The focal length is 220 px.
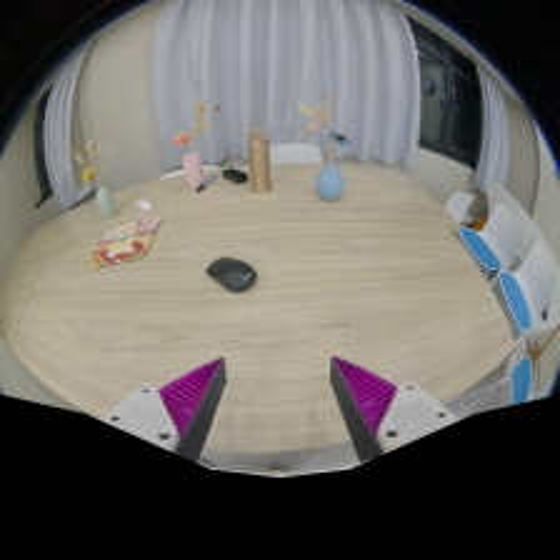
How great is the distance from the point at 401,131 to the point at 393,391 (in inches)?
65.98

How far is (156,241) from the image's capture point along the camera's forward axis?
1.698 ft

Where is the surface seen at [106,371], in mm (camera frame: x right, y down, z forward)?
(-319, 169, 272)

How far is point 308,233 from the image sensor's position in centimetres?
53.0

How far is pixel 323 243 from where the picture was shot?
50.4cm

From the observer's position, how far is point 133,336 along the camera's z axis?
1.082ft

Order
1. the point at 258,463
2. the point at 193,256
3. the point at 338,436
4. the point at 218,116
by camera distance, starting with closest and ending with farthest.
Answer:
the point at 338,436 → the point at 193,256 → the point at 258,463 → the point at 218,116

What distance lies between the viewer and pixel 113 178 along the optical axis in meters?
1.10

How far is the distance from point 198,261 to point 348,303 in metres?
0.33

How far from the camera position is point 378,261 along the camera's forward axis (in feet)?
1.53

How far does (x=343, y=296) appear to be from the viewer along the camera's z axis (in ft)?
1.32

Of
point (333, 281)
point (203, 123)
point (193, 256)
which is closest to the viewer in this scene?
point (333, 281)

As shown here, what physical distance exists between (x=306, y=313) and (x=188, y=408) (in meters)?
0.30

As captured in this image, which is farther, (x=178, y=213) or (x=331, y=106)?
(x=331, y=106)

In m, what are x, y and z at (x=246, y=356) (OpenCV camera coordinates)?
(-0.053, 0.119, 0.321)

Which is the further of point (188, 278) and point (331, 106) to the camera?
point (331, 106)

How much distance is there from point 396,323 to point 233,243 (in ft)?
1.28

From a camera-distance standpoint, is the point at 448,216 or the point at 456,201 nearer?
the point at 448,216

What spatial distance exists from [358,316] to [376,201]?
49.2 centimetres

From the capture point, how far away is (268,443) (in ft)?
0.75

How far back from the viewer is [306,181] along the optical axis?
0.76 meters

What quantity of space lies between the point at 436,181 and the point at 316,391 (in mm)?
2066

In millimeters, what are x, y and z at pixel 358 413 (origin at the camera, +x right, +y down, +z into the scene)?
(37, 64, 84)
